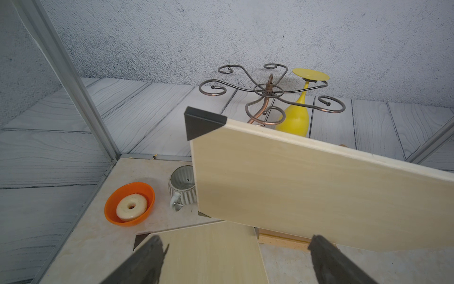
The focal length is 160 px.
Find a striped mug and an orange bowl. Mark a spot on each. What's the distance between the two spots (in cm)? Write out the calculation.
Striped mug: pixel (182, 181), depth ≈ 46.7 cm
Orange bowl: pixel (136, 187), depth ≈ 43.0 cm
Offset in the image plane ≈ 11.4 cm
Depth offset = 46.7 - 43.0 = 3.7 cm
Straight-line distance = sqrt(offset in the image plane^2 + depth offset^2) = sqrt(11.4^2 + 3.7^2) = 12.0 cm
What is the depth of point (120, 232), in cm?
39.3
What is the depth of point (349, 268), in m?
0.07
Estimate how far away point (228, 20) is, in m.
0.35
